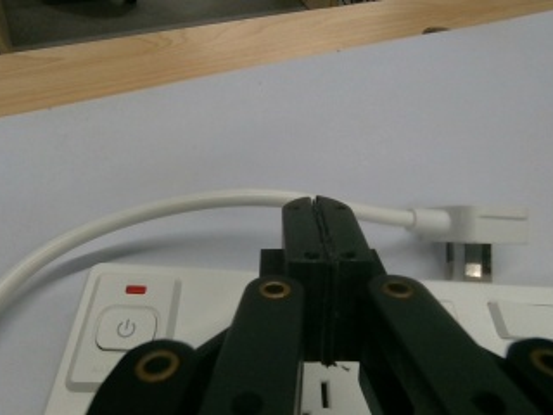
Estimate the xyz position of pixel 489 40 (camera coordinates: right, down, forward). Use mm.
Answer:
(187, -147, 328)

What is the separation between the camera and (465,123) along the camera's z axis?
0.830 ft

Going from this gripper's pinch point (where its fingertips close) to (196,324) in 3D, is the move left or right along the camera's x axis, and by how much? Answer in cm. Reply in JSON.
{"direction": "left", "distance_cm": 3.6}

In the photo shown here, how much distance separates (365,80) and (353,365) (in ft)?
0.695

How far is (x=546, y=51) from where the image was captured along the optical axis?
330 mm

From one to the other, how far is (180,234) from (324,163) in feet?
0.295

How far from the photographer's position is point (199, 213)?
0.185 m

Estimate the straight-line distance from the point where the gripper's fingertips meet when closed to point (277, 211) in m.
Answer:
0.078

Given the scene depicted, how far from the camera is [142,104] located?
22.4 cm

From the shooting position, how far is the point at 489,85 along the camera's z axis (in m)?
0.285

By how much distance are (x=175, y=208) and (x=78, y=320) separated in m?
0.052

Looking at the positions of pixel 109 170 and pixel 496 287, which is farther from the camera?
pixel 109 170

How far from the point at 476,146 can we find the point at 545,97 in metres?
0.099

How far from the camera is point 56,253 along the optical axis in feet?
0.479

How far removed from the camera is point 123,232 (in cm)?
17.3

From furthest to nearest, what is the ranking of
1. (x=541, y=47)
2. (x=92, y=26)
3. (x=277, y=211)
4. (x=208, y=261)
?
(x=92, y=26) → (x=541, y=47) → (x=277, y=211) → (x=208, y=261)

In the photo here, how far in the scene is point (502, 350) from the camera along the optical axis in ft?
0.443

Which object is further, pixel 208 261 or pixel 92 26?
pixel 92 26

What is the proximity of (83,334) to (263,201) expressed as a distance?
0.253 ft

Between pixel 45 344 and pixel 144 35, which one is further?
pixel 144 35

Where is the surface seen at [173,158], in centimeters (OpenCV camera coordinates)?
(-5.6, -2.7, 20.3)

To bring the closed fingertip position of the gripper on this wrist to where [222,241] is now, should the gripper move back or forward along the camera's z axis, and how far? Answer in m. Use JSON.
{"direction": "forward", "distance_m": 0.064}

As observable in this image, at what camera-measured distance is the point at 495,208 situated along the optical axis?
158 millimetres

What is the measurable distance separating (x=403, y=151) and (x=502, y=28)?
0.218 meters

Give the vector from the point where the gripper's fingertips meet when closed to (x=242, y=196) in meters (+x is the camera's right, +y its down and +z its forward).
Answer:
(-0.023, -0.012, 0.036)

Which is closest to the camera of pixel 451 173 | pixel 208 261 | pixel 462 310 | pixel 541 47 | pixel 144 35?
pixel 462 310

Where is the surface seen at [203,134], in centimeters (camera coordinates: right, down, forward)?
(-4.3, -4.2, 21.7)
